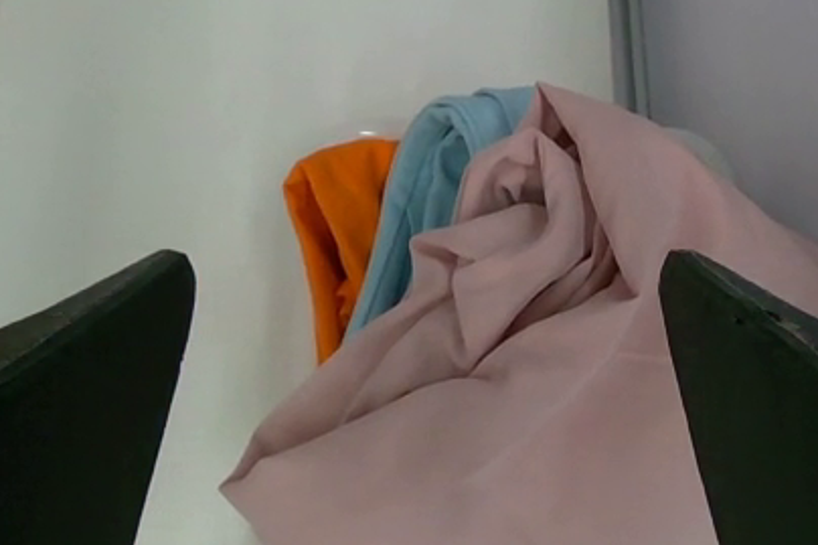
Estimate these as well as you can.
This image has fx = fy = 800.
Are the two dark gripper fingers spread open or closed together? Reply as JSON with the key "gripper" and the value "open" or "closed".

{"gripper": "open"}

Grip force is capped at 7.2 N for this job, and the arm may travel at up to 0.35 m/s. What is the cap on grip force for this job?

7.2 N

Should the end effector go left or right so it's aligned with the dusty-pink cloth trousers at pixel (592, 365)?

Hmm, right.

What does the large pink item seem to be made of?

Soft woven fabric

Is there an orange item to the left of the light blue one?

Yes, an orange item is just to the left of the light blue one.

